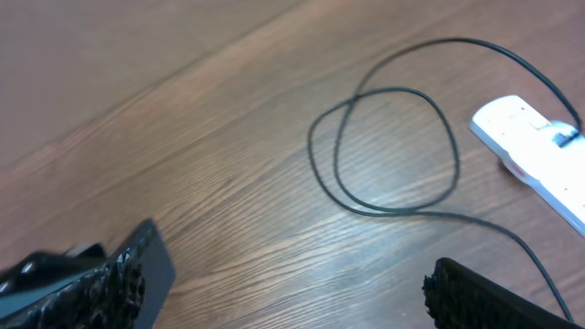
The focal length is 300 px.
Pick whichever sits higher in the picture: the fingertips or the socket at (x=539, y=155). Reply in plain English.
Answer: In the picture, the socket at (x=539, y=155) appears higher than the fingertips.
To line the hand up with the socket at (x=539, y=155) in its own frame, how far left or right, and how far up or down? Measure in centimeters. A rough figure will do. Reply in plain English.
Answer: To center the socket at (x=539, y=155) on the tool axis, the gripper moves 26 cm to the right and 5 cm down.
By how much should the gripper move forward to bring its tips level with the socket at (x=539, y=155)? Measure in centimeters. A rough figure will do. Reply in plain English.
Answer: 22 cm from the fingertips.
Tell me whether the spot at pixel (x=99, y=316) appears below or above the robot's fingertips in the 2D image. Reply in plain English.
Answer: The spot at pixel (x=99, y=316) appears below the robot's fingertips in the 2D image.
